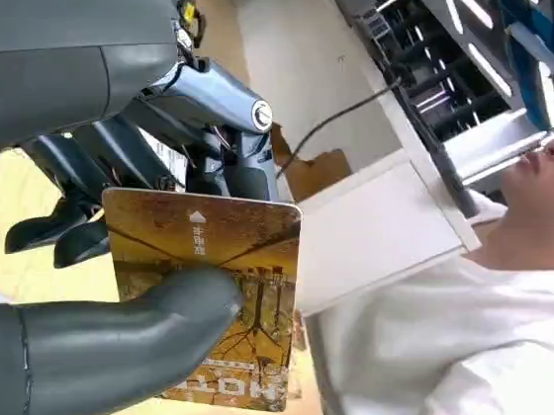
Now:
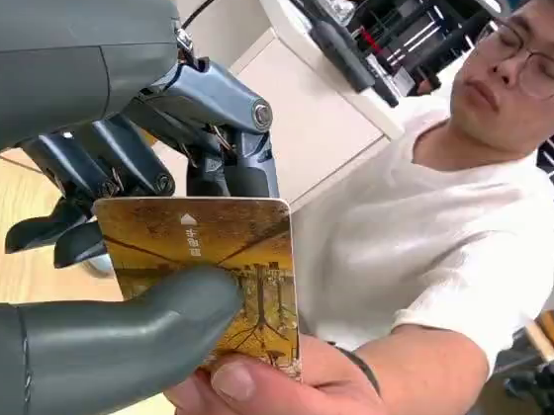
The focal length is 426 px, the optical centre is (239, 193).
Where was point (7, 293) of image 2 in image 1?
hidden
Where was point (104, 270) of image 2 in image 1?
hidden
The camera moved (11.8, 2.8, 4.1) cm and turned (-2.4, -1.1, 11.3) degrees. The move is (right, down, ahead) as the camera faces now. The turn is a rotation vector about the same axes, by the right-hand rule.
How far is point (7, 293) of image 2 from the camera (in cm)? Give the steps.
Match in image 1: hidden, so can't triangulate
Estimated depth ~ 26.8 cm
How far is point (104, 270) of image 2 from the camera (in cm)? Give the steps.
Match in image 1: hidden, so can't triangulate
Estimated depth ~ 33.5 cm
